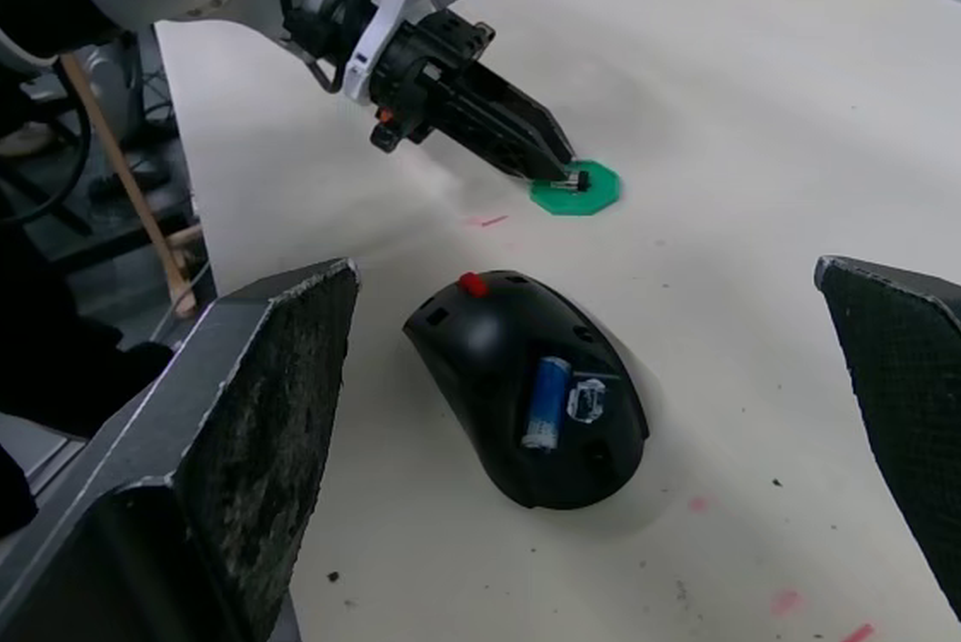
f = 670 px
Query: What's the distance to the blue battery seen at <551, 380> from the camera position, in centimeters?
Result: Approximately 22.3cm.
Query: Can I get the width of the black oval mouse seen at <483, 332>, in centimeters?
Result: Approximately 5.8cm.
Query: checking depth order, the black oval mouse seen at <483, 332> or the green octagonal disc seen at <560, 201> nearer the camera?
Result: The black oval mouse.
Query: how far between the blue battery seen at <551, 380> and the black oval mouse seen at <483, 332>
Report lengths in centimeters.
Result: Approximately 3.4cm.
